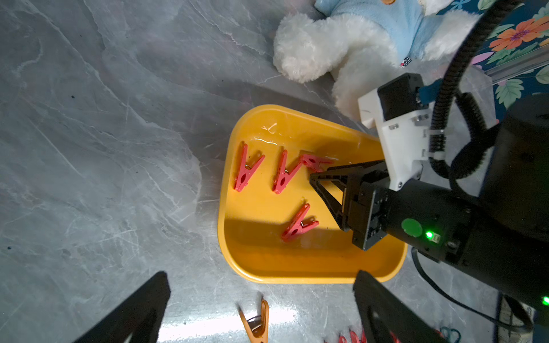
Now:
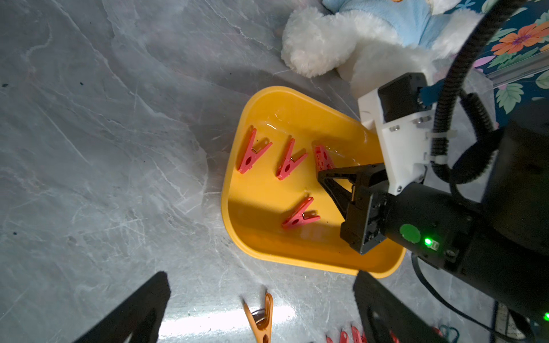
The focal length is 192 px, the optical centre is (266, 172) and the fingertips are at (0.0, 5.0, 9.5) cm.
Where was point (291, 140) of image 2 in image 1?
[284, 151]
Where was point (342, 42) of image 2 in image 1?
[333, 47]
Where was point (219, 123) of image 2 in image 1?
[211, 131]
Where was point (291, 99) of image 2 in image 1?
[282, 115]
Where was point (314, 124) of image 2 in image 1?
[307, 135]
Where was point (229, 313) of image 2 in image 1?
[225, 321]
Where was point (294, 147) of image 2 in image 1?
[288, 158]
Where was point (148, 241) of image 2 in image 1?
[142, 251]
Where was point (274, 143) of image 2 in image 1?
[266, 155]
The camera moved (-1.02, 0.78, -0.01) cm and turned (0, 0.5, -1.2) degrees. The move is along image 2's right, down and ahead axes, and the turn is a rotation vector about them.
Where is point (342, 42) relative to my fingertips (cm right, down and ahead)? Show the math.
Match in image 1: (333, 47)
Lens distortion: small
With the camera's turn undone = (333, 47) rotated by (0, -0.5, 1.2) degrees = (334, 49)
Shift in x = 334 - 342 = -8 px, too small to triangulate
Estimated depth ~ 23.8 cm
Right of the camera ~ 9.5 cm
Down from the camera ~ -15.1 cm
Offset = (right, down, depth) - fingertips = (9.5, -15.1, 23.8) - (0.0, 5.0, 9.5) = (9.5, -20.1, 14.3) cm
Between the fingers? no
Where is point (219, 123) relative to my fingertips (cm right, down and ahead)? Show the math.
Match in image 1: (211, 131)
Lens distortion: small
With the camera's turn undone = (211, 131) rotated by (0, -0.5, 1.2) degrees = (210, 130)
Shift in x = 210 - 219 = -9 px, too small to triangulate
Estimated depth ~ 24.0 cm
Right of the camera ~ -5.9 cm
Down from the camera ~ -5.7 cm
Offset = (right, down, depth) - fingertips = (-5.9, -5.7, 24.0) - (0.0, 5.0, 9.5) = (-5.9, -10.7, 14.5) cm
Between the fingers? no
